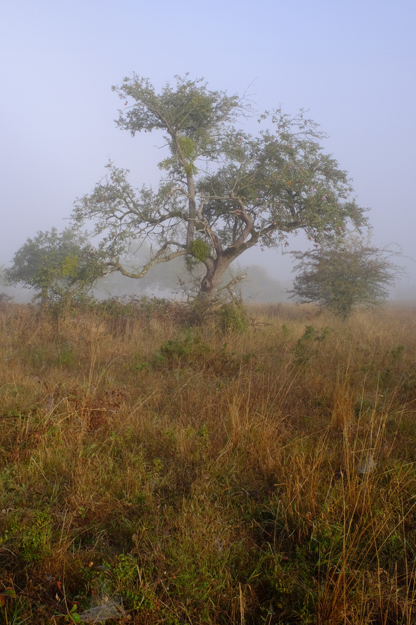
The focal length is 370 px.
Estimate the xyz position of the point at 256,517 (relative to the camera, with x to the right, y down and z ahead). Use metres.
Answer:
(0.37, 1.55, 2.82)

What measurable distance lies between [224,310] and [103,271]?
4.31 meters

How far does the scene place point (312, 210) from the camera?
13.0 meters

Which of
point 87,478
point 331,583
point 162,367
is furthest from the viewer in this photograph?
point 162,367

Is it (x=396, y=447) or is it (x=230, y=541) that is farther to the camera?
(x=396, y=447)

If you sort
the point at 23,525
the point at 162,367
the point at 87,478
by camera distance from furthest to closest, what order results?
the point at 162,367 → the point at 87,478 → the point at 23,525

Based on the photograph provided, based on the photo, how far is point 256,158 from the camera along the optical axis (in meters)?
13.6

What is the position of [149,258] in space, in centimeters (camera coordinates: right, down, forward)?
(-194, -177, 1229)

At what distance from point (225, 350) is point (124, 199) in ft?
25.8

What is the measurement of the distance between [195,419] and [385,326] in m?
8.84

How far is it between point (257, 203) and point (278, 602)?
12.5 m

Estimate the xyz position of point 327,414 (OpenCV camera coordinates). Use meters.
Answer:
(1.42, 1.21, 4.38)

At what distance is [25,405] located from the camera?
13.6 ft

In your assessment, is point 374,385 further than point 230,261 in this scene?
No

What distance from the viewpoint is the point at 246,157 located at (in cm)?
1356

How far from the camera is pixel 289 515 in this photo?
106 inches

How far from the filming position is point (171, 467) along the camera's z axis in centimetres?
337

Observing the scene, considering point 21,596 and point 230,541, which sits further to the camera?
point 230,541

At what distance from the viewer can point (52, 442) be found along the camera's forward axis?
352 cm

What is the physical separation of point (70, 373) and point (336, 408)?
399 cm

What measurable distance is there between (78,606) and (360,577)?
5.35ft

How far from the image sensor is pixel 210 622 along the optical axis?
199cm

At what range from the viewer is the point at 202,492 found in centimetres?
299
